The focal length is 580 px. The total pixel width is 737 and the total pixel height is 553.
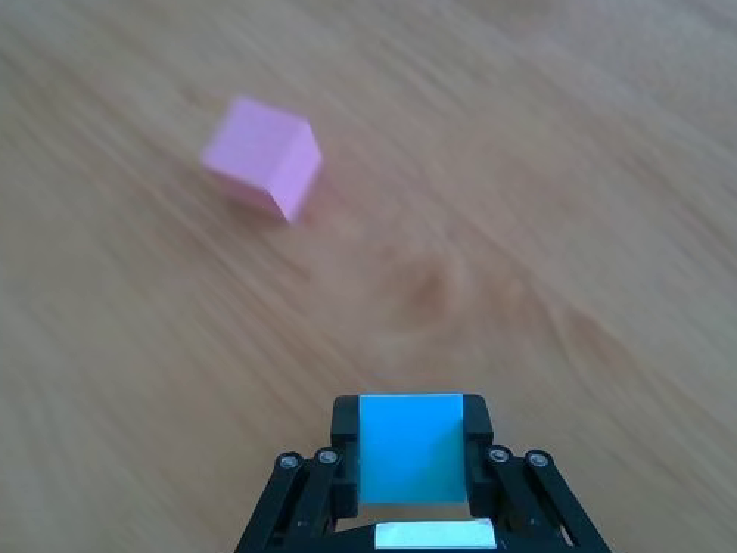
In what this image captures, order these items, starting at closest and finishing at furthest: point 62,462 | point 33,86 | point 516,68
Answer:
point 62,462
point 516,68
point 33,86

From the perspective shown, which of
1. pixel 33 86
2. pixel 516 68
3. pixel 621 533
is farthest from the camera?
pixel 33 86

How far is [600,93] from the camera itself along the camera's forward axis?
23.4cm

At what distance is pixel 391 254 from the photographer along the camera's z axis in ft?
0.735

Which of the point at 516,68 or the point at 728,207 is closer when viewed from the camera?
the point at 728,207

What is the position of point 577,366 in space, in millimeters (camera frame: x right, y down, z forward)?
(75, 32, 207)

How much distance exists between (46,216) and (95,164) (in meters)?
0.029

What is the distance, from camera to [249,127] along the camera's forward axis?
209mm

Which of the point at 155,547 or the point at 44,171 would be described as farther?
the point at 44,171

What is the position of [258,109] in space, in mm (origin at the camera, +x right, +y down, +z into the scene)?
(-40, -61, 211)

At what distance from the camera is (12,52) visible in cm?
26.6

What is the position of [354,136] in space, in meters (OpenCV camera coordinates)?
(-0.006, -0.058, 0.239)

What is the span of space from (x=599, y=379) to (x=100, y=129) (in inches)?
8.97

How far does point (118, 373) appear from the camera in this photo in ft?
0.728

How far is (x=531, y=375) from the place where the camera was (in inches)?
8.18

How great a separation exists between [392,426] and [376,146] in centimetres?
12.0

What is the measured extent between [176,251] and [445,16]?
15.3 cm

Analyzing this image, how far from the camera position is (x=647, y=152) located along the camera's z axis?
8.87 inches

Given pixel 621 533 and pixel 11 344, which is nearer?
pixel 621 533

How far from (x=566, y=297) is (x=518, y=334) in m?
0.023

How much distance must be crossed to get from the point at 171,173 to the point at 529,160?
14.8 cm

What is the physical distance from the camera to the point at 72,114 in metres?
0.254

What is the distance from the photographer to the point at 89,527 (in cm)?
20.8
